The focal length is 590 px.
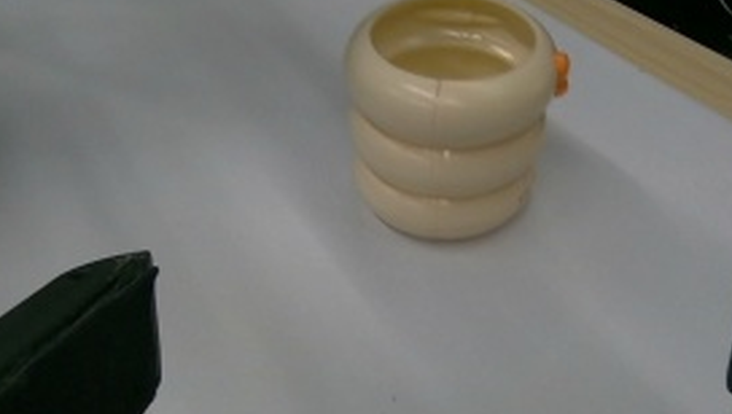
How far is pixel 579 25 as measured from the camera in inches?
19.67

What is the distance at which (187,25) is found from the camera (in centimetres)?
48.6

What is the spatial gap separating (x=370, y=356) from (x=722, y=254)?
0.195 m

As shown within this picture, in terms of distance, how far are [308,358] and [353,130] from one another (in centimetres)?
11.4

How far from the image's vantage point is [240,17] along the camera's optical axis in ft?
1.607

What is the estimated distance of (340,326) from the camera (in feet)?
0.935

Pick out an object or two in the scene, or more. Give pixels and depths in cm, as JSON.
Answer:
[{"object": "cream cup", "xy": [450, 111], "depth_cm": 25.1}]

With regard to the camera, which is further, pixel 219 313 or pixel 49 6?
pixel 49 6

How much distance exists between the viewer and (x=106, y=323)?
74 millimetres

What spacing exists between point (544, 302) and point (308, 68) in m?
0.248

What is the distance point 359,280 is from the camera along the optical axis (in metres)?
0.303

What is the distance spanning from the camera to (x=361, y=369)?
0.269m

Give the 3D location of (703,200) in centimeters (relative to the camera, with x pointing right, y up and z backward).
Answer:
(19.4, 0.4, -32.9)

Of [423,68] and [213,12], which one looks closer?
[423,68]

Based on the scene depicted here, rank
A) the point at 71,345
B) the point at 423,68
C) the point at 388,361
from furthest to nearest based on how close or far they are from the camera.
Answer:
the point at 423,68
the point at 388,361
the point at 71,345

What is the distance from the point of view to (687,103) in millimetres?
388

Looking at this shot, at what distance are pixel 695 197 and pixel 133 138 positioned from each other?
350 millimetres

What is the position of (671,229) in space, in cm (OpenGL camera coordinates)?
(16.8, -1.3, -31.5)
